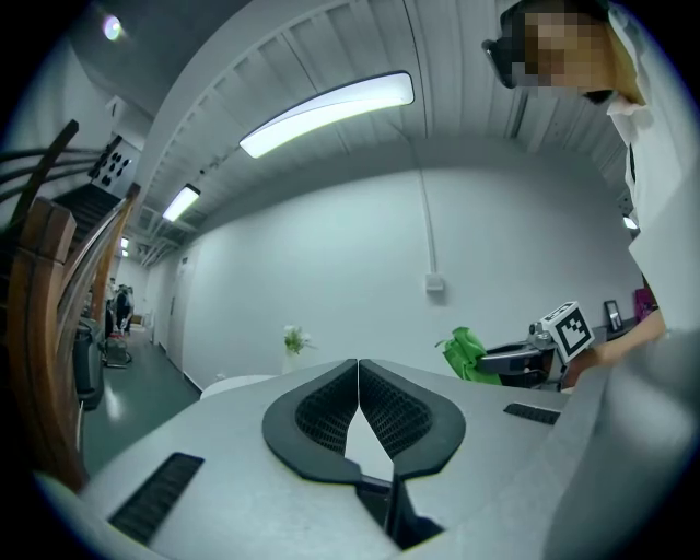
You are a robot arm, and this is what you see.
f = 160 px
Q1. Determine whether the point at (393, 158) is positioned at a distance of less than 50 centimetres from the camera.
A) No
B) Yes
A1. A) No

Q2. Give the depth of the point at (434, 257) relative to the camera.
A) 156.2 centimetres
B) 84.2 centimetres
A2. B) 84.2 centimetres

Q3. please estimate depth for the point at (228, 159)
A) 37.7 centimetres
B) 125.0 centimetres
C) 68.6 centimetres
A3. B) 125.0 centimetres

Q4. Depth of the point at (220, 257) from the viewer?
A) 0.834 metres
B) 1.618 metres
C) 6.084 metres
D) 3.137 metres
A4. B) 1.618 metres

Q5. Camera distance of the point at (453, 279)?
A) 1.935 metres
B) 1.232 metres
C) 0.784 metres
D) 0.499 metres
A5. C) 0.784 metres

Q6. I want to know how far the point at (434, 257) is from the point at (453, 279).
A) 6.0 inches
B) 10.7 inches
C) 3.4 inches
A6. A) 6.0 inches

